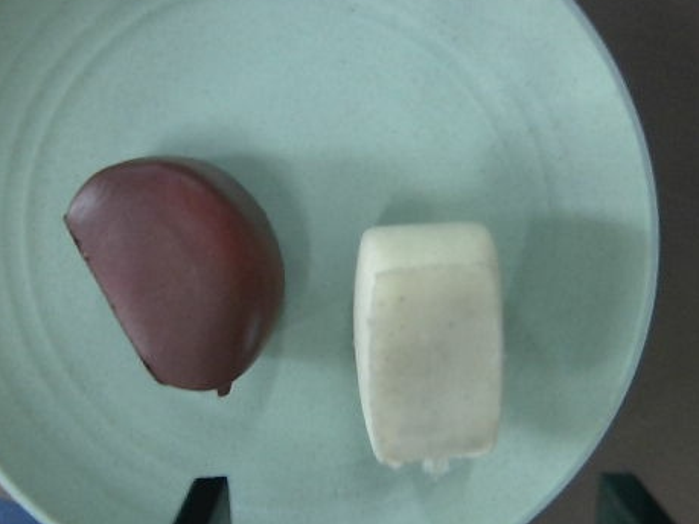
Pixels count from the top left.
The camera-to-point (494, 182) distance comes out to 0.20 m.
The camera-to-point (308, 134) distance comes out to 0.20 m.
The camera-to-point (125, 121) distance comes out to 0.20 m.
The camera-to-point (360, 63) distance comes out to 0.20 m.
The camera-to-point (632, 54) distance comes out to 0.20 m.
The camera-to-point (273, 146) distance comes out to 0.20 m.
